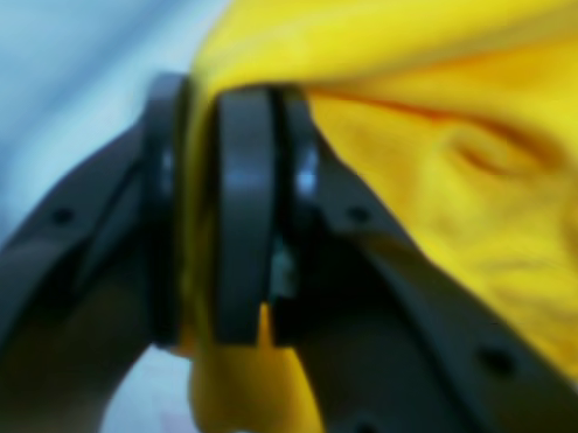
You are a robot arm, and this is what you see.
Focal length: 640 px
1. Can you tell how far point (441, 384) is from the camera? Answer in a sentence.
From the look of it, point (441, 384) is 0.064 m from the camera.
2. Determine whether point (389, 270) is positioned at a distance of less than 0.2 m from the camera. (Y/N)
Y
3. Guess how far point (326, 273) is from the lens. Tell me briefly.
Looking through the camera, point (326, 273) is about 0.090 m away.
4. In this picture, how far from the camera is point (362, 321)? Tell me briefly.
Point (362, 321) appears at a camera distance of 0.081 m.
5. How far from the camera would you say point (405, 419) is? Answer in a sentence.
In this image, the depth of point (405, 419) is roughly 0.072 m.
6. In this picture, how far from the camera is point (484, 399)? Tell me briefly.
The z-distance from the camera to point (484, 399) is 0.061 m.
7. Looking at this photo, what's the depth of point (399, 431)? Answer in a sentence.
From the look of it, point (399, 431) is 0.073 m from the camera.
